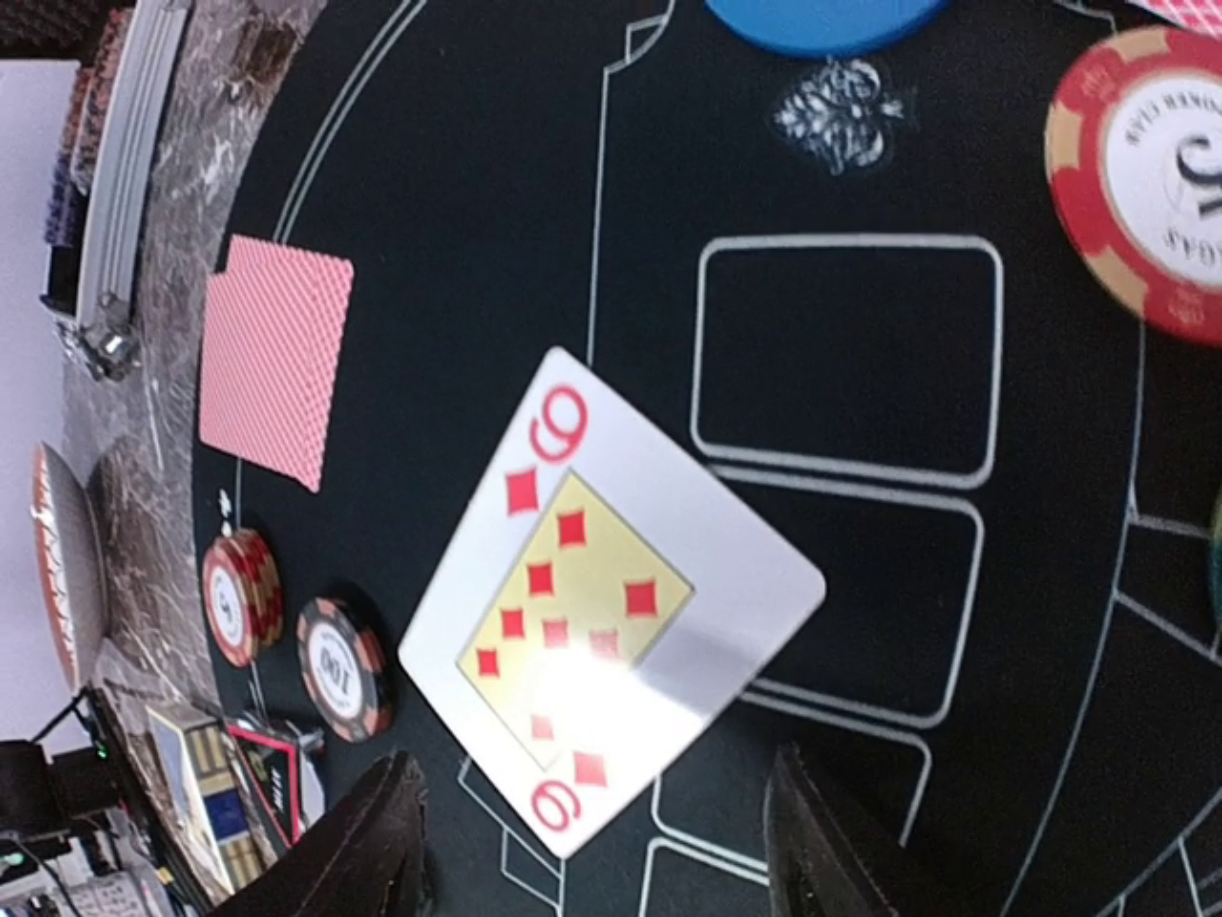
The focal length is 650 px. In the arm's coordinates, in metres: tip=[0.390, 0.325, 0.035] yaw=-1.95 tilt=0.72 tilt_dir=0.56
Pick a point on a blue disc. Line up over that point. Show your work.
Blue disc: pixel (787, 27)
Spot straight below the gripper: (656, 747)
Gap right in the picture ≈ 0.028 m
Gap up in the picture ≈ 0.119 m
Picture right, in the arm's axes = (cos(yaw), sin(yaw)) = (cos(-1.95), sin(-1.95)) = (-0.370, -0.929)
Picture up, in the arm's axes = (-sin(yaw), cos(yaw)) = (0.929, -0.370)
Move = gap right · picture right + gap up · picture up = 0.028 · (-0.370, -0.929) + 0.119 · (0.929, -0.370) = (0.100, -0.070) m
Target = tip + move = (0.390, 0.325) + (0.100, -0.070) = (0.490, 0.255) m
Length of the move = √(0.100² + (-0.070)²) = 0.122 m
Lined up before the move (within 0.02 m)? 0.122 ≥ 0.02, so no
